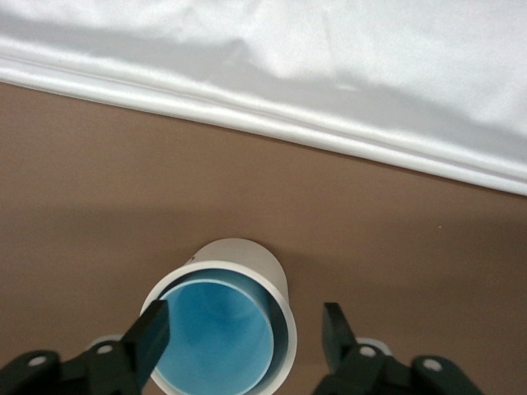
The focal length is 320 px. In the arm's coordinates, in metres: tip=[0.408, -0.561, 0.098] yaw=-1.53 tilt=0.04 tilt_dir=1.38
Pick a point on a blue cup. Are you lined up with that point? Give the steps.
Blue cup: at (218, 353)
Spot straight below the gripper: (258, 267)
Error right in the image ≈ -0.025 m
Error up in the image ≈ -0.043 m
Image right, in the arm's axes = (cos(yaw), sin(yaw)) = (cos(-1.53), sin(-1.53)) = (0.041, -0.999)
Image up, in the arm's axes = (-sin(yaw), cos(yaw)) = (0.999, 0.041)
Move = error right × image right + error up × image up = -0.025 × (0.041, -0.999) + (-0.043) × (0.999, 0.041) = (-0.044, 0.023) m
Goal = tip + move = (0.408, -0.561) + (-0.044, 0.023) = (0.364, -0.538) m
Distance to move = √((-0.044)² + 0.023²) = 0.050 m
Lined up (within 0.02 m)? 0.050 ≥ 0.02, so no
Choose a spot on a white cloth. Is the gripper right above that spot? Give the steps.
White cloth: at (408, 84)
Spot straight below the gripper: (258, 267)
Error right in the image ≈ 0.117 m
Error up in the image ≈ 0.142 m
Image right, in the arm's axes = (cos(yaw), sin(yaw)) = (cos(-1.53), sin(-1.53)) = (0.041, -0.999)
Image up, in the arm's axes = (-sin(yaw), cos(yaw)) = (0.999, 0.041)
Move = error right × image right + error up × image up = 0.117 × (0.041, -0.999) + 0.142 × (0.999, 0.041) = (0.147, -0.111) m
Goal = tip + move = (0.408, -0.561) + (0.147, -0.111) = (0.555, -0.672) m
Distance to move = √(0.147² + (-0.111)²) = 0.184 m
Lined up (within 0.02 m)? 0.184 ≥ 0.02, so no
